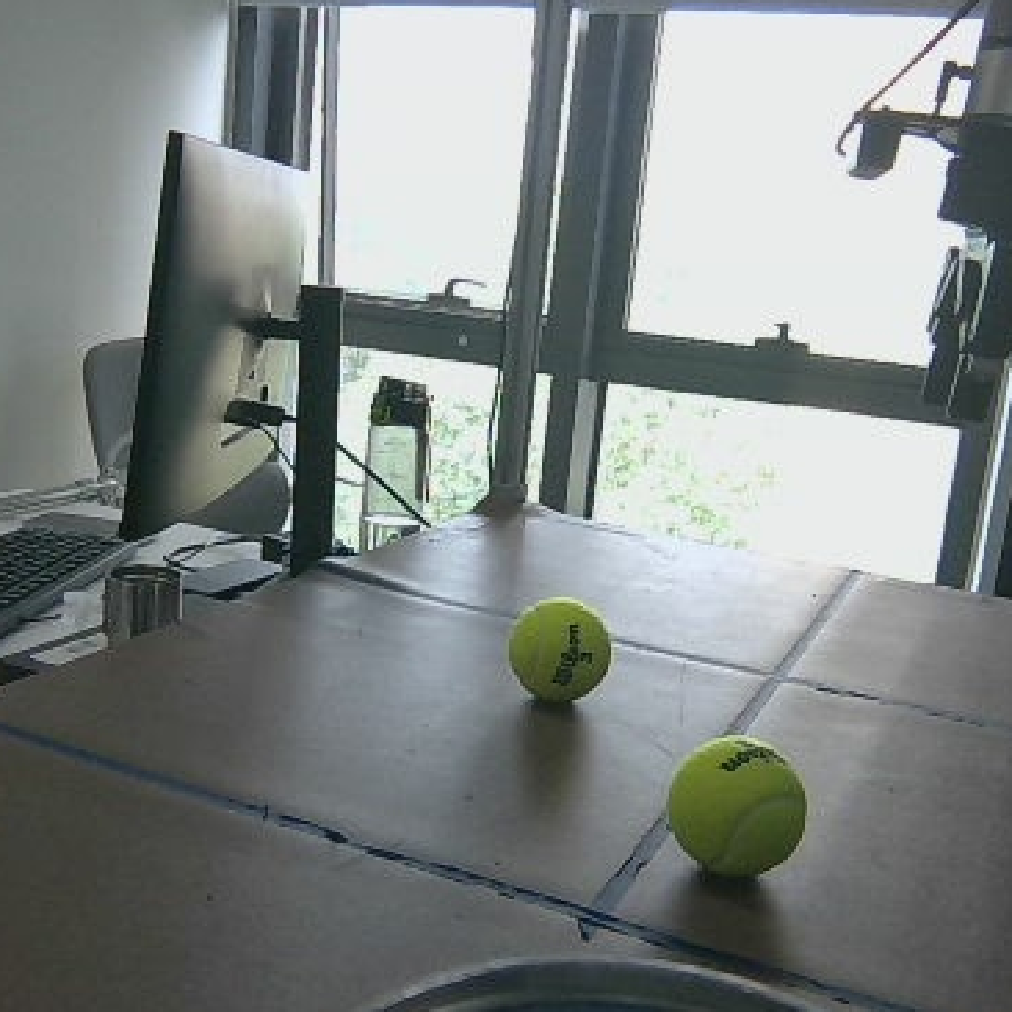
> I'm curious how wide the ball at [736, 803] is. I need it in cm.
6.6 cm
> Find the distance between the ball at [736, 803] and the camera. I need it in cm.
60.7 cm
